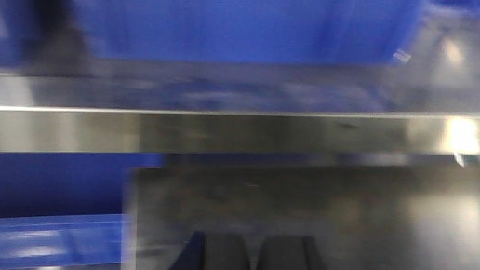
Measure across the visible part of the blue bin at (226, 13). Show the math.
Physical size ~ 31.3 cm
Edges: (74, 13), (420, 13)
Apparent size = 420 - 74 = 346 px
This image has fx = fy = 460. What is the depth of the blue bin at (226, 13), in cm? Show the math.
Depth = focal length * physical size / apparent size = 460 * 31.3 / 346 = 41.6 cm
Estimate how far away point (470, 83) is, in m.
0.469
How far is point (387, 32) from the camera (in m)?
0.447
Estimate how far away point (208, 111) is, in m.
0.402
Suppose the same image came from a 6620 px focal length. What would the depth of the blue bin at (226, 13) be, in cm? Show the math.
Depth = focal length * physical size / apparent size = 6620 * 31.3 / 346 = 598.9 cm
